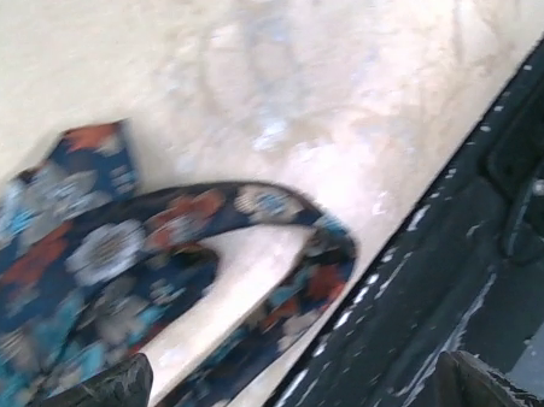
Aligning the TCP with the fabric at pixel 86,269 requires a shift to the left.
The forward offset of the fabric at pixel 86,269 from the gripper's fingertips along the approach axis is 4cm.
